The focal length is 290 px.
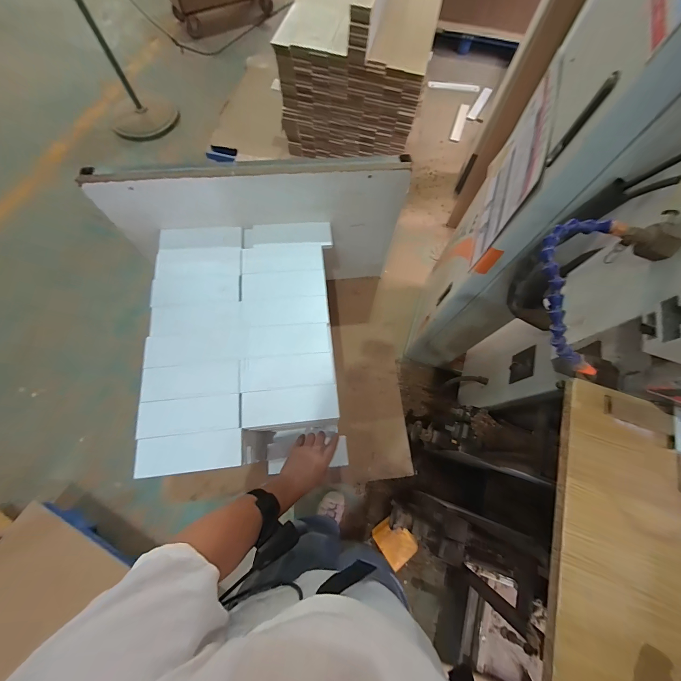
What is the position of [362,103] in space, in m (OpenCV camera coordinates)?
(0.096, -1.061, 1.314)

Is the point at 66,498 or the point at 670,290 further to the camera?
the point at 66,498

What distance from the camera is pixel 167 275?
581 mm

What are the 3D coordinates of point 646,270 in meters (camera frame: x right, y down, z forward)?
(0.345, -0.078, 0.331)

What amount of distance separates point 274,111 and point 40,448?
209.7cm

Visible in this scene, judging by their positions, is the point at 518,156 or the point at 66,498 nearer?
the point at 518,156

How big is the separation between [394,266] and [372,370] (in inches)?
44.50

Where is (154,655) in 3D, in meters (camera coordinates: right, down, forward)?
(-0.131, 0.221, 0.206)

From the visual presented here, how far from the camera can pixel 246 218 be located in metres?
0.626

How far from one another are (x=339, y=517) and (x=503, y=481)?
62.5cm

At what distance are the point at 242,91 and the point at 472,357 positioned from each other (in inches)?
73.94

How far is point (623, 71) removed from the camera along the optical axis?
1.255 ft

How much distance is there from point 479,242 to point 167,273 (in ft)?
2.455

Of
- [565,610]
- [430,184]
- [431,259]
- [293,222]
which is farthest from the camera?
[430,184]

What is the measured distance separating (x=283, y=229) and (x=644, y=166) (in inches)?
23.61

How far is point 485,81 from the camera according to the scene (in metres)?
2.016

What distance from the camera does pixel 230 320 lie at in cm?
56.6

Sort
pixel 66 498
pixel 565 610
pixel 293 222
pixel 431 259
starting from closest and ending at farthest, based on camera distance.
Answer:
pixel 565 610 < pixel 293 222 < pixel 66 498 < pixel 431 259

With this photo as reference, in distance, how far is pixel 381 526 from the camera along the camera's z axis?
3.652 ft

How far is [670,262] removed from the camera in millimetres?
303

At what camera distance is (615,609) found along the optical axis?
326 mm

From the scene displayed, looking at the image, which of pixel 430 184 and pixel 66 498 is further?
pixel 430 184

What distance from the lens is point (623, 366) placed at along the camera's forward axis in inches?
16.81
